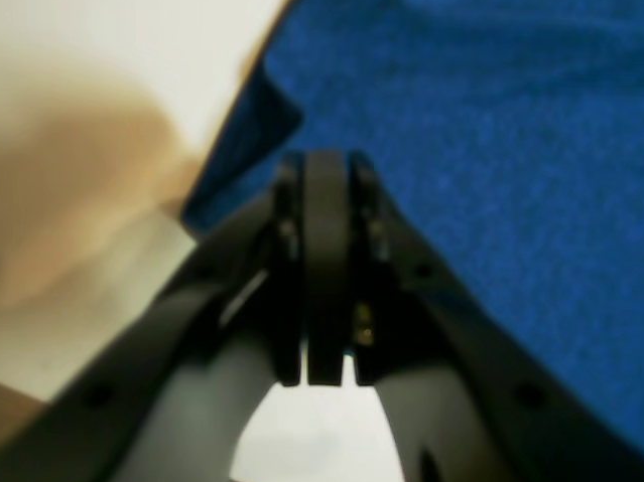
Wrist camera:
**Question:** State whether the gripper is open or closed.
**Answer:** Closed, or very nearly so

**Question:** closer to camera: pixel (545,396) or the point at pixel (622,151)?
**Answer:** pixel (545,396)

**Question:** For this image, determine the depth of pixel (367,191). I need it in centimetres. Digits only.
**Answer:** 10.5

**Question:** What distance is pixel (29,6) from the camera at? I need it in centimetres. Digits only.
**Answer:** 16.4

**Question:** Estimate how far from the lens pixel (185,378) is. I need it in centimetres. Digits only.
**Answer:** 7.1

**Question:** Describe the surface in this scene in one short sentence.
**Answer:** It is a plain, pale whitish surface.

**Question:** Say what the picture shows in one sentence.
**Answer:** A black gripper is seen over a blue piece of fabric spread across a pale surface, with a fold near one corner of the fabric.

